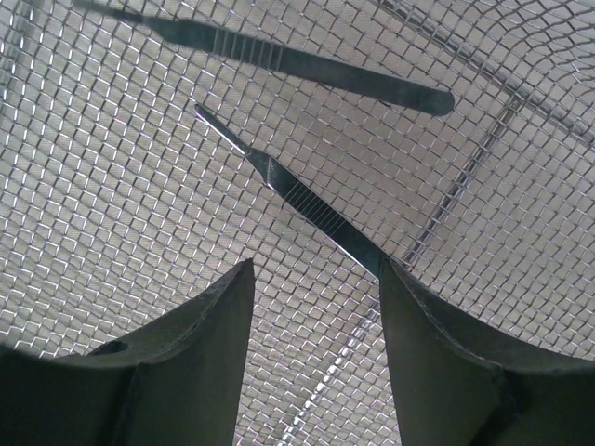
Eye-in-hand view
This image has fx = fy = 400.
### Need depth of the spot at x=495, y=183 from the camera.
Roughly 17.3 cm from the viewpoint.

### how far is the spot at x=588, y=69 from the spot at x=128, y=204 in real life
That's roughly 20.6 cm.

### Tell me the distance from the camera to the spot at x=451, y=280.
18.0 cm.

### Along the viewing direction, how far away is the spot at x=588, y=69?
16.6 cm from the camera.

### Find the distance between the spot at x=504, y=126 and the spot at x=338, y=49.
Approximately 7.9 cm.

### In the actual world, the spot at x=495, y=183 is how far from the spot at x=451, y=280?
It's about 4.8 cm.

